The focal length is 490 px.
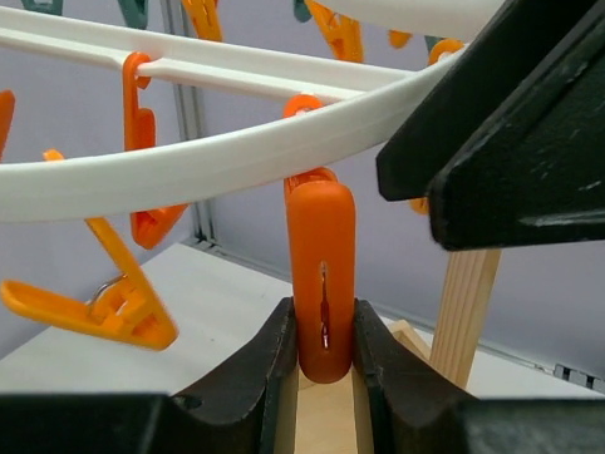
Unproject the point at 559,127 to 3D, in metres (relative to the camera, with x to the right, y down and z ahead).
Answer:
(0.039, -0.015, 0.072)

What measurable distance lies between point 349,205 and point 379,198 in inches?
23.98

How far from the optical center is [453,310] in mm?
461

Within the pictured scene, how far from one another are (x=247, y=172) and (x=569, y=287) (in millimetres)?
615

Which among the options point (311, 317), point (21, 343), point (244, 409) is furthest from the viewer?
point (21, 343)

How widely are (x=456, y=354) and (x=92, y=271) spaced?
54.2 cm

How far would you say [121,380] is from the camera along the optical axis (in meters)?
0.606

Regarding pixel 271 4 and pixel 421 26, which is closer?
pixel 421 26

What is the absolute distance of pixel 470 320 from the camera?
1.452 feet

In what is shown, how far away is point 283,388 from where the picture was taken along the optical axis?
0.088 m

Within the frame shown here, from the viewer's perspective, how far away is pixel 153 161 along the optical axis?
0.401 ft

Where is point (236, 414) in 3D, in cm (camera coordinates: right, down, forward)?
(-0.9, 2.5, 6.5)

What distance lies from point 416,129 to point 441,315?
381 millimetres

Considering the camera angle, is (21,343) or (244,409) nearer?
(244,409)

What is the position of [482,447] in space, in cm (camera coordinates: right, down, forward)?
(1.3, 1.6, 3.4)

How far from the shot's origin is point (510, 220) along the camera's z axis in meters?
0.075

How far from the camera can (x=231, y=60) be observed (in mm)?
160

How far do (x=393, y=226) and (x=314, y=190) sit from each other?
0.624 metres

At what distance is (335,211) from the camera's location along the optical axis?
11.3 cm

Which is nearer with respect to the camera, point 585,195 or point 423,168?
point 585,195

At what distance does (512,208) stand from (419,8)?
0.153 m

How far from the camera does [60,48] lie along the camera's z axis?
0.181 metres

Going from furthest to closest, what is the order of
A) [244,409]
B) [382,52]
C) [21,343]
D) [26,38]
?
[21,343] > [382,52] > [26,38] > [244,409]
